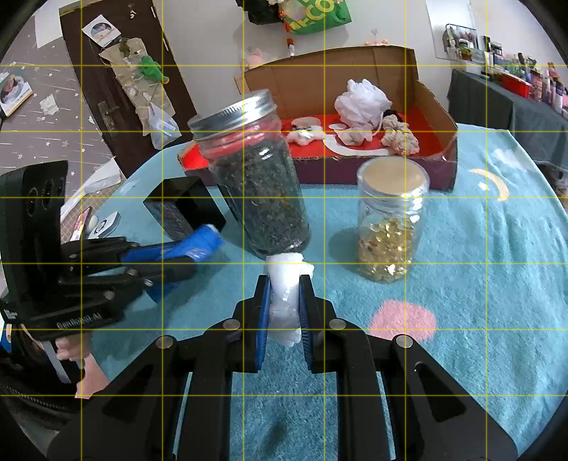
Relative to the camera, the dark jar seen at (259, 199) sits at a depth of 6 in.
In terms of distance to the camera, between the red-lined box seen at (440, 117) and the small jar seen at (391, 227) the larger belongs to the red-lined box.
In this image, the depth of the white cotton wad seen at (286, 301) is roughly 4 in.
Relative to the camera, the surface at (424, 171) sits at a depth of 4 in.
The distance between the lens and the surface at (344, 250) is 7 in.
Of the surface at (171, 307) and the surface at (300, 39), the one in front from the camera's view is the surface at (171, 307).
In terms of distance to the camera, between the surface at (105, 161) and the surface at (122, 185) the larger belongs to the surface at (105, 161).
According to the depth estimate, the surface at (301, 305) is 4 in from the camera.
